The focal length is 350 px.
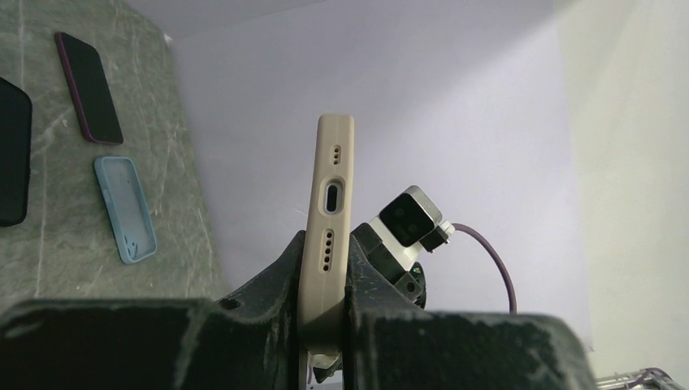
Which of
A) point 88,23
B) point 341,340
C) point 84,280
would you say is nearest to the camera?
point 341,340

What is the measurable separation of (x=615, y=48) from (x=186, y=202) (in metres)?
1.046

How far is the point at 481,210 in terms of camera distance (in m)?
0.838

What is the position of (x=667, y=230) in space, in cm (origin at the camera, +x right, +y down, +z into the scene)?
(82.9, 8.5, 88.8)

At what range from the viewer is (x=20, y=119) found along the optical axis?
1.190ft

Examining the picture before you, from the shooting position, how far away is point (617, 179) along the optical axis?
87.1cm

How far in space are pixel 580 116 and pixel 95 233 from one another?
3.325 ft

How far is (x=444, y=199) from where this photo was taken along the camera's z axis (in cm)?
84.0

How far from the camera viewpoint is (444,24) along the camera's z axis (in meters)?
0.804

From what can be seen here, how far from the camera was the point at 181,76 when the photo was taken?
0.821 m

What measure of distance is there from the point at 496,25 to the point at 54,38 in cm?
83.3

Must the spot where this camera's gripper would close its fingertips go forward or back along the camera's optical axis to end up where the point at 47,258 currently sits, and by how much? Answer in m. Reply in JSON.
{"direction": "forward", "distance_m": 0.220}

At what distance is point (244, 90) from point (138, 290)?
1.655 feet

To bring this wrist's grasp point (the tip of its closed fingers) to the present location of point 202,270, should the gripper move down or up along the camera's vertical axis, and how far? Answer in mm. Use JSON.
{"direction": "down", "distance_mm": 130}

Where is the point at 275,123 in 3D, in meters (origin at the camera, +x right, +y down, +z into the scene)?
(-0.161, -0.174, 0.824)

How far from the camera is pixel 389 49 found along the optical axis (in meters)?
0.810

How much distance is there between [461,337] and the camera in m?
0.033

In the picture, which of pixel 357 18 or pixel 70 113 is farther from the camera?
pixel 357 18

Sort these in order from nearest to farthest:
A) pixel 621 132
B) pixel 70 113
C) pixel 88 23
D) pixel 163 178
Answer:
pixel 70 113 → pixel 88 23 → pixel 163 178 → pixel 621 132

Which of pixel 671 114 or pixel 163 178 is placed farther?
pixel 671 114

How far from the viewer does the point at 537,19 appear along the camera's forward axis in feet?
2.635

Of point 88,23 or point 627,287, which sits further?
point 627,287

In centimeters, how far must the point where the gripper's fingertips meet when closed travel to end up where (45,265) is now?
38.1

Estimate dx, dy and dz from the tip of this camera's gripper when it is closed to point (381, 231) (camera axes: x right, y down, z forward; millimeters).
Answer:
(41, 14, 171)

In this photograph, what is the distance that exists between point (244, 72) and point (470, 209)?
624mm

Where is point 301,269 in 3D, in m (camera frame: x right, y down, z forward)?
(-0.011, 0.019, 0.091)

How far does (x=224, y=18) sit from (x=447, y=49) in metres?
0.511
